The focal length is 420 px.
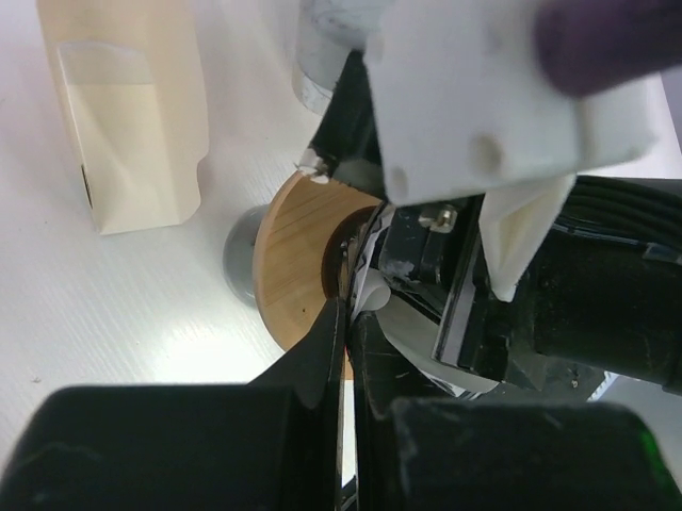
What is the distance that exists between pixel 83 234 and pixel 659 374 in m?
0.312

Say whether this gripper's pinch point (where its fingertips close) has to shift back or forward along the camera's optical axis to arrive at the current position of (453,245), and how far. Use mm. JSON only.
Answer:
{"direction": "back", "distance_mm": 48}

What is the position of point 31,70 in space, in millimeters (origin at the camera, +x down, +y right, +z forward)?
(-118, -201, 263)

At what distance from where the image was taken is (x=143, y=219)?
293mm

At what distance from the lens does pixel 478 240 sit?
101 millimetres

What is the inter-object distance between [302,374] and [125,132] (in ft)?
0.901

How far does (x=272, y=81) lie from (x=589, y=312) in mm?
303

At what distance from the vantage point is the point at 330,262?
19.9 cm

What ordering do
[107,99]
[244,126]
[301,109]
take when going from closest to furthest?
1. [107,99]
2. [244,126]
3. [301,109]

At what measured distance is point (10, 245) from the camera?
0.259 m

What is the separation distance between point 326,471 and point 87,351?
0.279m

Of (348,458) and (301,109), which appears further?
(301,109)

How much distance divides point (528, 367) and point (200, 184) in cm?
26.8

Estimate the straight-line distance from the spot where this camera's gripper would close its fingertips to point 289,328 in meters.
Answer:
0.053

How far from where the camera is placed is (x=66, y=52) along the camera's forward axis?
0.889 ft

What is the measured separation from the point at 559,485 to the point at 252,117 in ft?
1.104

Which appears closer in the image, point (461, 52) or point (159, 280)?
point (461, 52)

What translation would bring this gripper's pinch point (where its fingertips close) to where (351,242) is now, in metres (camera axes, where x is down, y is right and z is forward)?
(-0.026, 0.001, 0.052)

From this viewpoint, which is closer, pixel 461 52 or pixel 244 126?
pixel 461 52

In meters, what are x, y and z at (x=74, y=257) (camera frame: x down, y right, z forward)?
(0.001, -0.182, 0.275)

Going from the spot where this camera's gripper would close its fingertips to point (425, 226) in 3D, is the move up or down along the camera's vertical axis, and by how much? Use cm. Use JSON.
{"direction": "up", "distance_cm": 2.6}

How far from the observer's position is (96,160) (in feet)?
0.918

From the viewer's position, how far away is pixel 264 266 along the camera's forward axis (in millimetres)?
184

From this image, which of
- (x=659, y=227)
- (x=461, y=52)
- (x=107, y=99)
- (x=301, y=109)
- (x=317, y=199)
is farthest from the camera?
(x=301, y=109)

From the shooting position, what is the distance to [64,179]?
272 mm

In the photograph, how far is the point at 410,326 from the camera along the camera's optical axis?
157 mm

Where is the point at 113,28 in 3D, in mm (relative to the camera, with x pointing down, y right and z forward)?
(-157, -160, 283)
